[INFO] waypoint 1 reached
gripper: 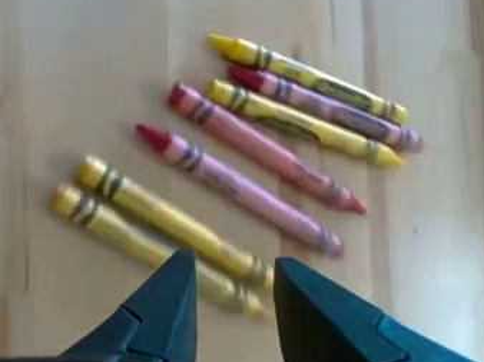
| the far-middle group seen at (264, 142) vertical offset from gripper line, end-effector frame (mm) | up: 14 |
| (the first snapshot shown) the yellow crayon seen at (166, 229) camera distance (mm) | 159 |
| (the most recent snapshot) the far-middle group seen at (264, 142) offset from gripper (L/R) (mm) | right: 12 |
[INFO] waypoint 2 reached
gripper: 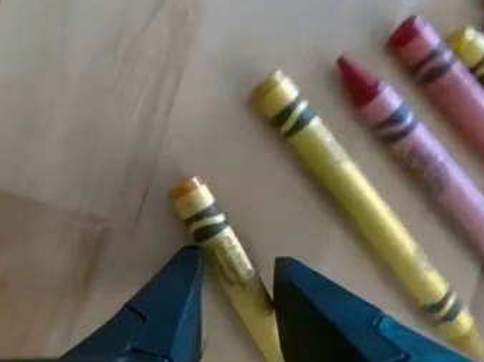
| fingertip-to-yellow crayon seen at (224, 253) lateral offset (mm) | left: 6 |
